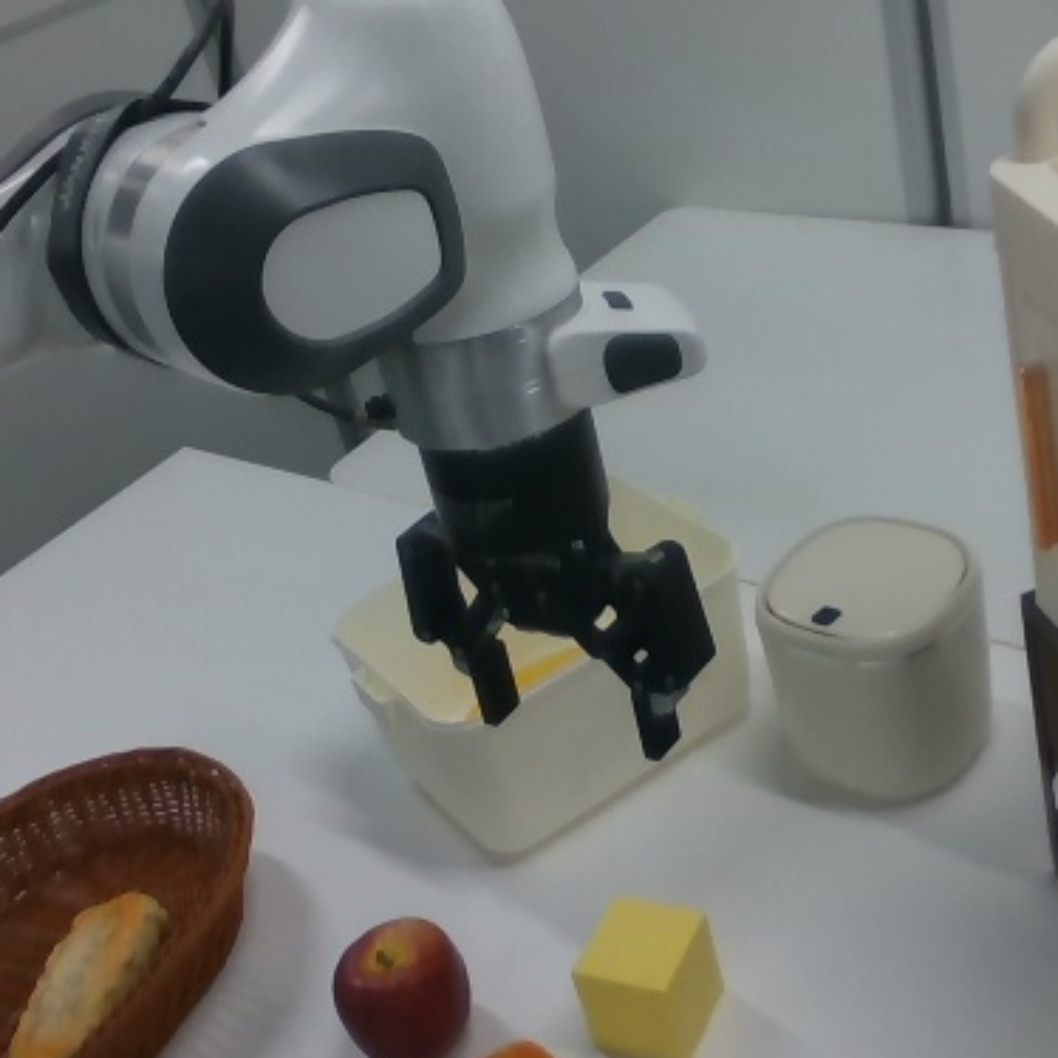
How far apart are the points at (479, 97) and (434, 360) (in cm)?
10.2
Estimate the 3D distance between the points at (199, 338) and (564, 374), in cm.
15.2
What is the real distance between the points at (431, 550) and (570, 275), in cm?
16.2
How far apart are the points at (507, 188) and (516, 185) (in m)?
0.004
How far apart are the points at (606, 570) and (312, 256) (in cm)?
20.7
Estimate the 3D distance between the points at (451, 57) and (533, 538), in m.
0.197
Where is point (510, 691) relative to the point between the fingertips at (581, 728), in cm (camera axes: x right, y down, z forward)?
-3.4, -1.5, 2.4
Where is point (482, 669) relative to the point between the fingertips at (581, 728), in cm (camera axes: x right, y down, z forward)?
-4.6, -2.7, 0.4
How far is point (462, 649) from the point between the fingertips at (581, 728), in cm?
6.6
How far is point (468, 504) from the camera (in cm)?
70.5
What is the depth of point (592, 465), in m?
0.718
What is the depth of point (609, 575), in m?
0.728
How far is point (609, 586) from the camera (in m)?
0.729
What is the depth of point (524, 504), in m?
0.700
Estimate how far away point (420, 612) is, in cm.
79.8
